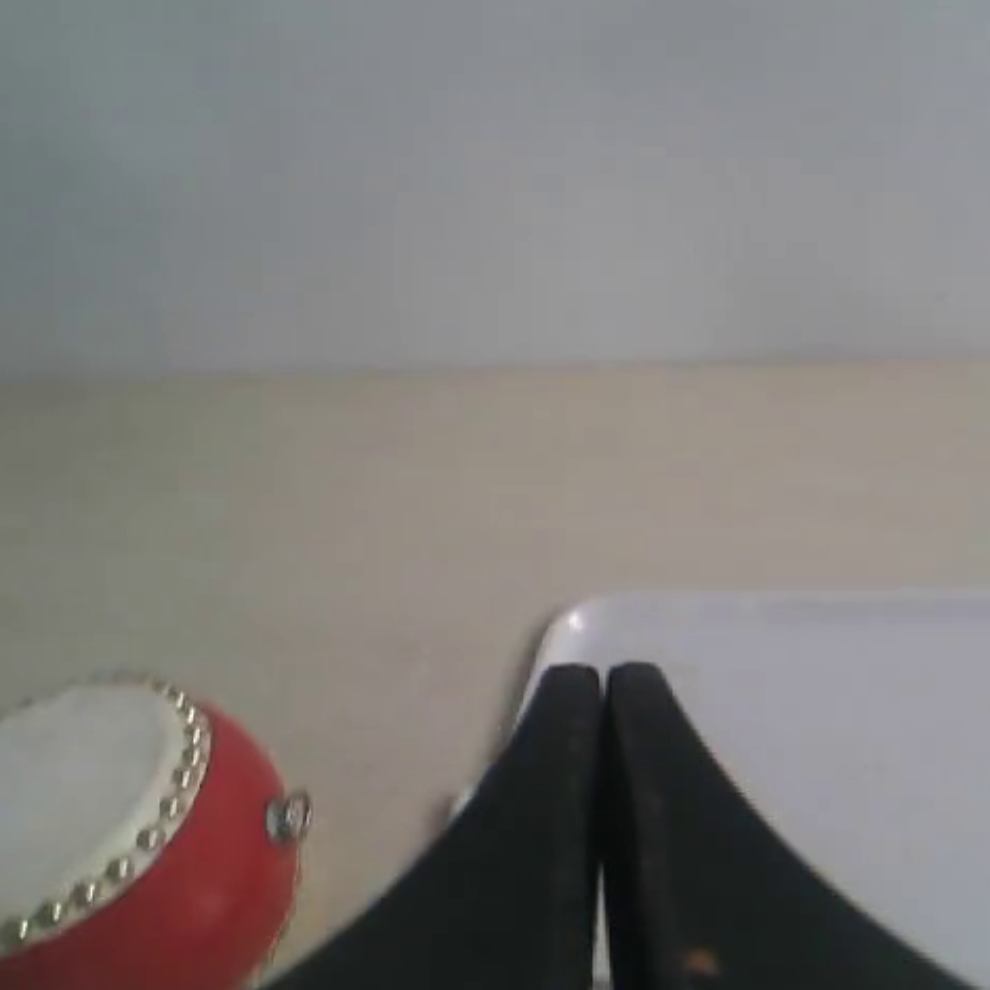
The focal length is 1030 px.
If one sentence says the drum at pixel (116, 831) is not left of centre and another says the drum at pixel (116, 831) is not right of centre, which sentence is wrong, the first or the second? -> the first
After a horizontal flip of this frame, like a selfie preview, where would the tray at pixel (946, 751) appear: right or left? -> left
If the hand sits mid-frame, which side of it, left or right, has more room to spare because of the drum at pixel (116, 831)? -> right
